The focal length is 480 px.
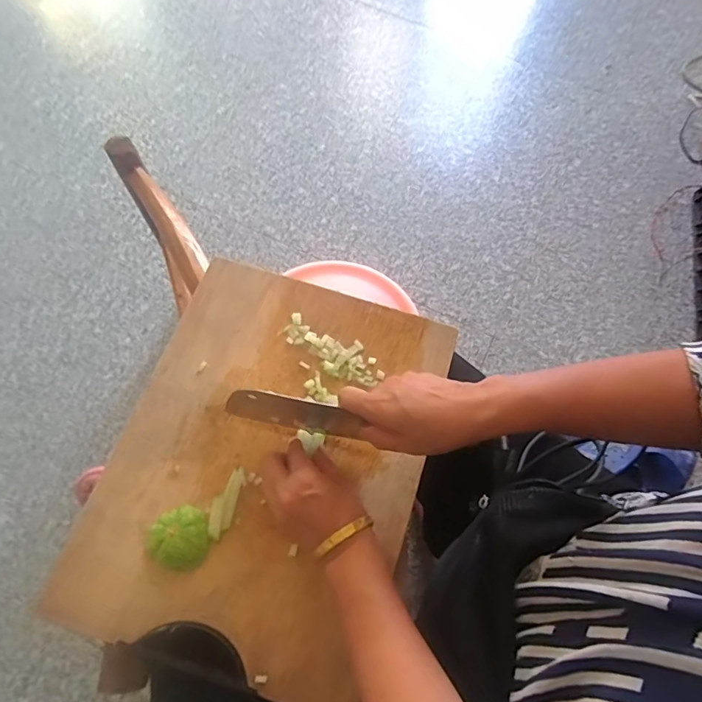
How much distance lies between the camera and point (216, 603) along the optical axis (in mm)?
424

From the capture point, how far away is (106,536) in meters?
0.444

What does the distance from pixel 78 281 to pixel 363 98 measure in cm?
80.9

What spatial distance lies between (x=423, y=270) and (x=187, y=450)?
2.333 feet

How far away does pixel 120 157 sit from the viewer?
65.4 centimetres

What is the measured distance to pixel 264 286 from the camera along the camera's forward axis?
548mm

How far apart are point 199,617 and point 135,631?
54mm

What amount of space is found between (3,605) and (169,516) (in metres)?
0.565

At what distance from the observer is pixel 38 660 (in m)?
0.740

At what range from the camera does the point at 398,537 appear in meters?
0.450

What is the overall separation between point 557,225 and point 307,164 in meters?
0.599

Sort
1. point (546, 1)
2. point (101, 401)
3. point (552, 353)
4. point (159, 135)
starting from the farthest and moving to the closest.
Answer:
point (546, 1) > point (159, 135) > point (552, 353) > point (101, 401)

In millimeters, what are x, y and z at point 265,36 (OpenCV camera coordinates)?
(-227, -837, 1336)

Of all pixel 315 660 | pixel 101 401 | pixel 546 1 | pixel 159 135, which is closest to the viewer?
pixel 315 660

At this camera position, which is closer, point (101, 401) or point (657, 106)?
point (101, 401)

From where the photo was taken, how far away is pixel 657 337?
1011mm

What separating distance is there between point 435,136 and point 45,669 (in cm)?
132.3

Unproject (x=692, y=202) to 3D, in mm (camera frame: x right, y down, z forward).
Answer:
(821, -354, 1157)

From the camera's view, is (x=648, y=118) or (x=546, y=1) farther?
(x=546, y=1)

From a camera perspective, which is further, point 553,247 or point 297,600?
point 553,247

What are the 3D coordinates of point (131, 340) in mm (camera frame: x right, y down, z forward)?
(-433, -19, 964)

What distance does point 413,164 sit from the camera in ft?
3.833

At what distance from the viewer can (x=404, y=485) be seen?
473mm
